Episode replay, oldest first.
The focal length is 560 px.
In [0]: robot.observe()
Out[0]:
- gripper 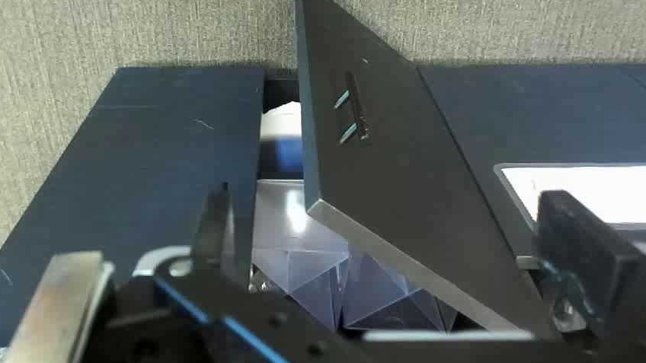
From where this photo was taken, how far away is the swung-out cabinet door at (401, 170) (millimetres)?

594 mm

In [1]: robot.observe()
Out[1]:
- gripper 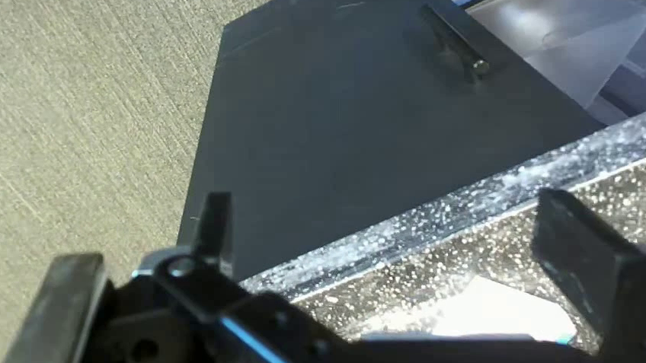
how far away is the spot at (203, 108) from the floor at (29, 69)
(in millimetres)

345 mm

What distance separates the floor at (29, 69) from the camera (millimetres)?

1050 mm

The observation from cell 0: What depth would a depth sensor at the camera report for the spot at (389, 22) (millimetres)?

1119 mm

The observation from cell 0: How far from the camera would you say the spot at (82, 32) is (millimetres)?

1124 mm

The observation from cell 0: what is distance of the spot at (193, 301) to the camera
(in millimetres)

102 mm

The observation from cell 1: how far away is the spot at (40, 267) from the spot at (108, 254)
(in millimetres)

172 mm

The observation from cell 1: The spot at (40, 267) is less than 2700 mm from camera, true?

yes

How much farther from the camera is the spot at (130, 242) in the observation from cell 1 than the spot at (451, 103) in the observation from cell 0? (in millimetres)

310 mm

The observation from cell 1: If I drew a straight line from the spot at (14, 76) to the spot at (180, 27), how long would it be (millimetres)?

350 mm

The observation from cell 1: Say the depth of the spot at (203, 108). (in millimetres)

1113 mm

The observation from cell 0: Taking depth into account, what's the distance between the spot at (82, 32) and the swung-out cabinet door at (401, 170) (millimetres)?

843 mm

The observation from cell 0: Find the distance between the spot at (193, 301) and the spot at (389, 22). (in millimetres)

1084 mm

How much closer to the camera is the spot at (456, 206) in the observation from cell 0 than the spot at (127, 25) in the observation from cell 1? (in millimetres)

386 mm

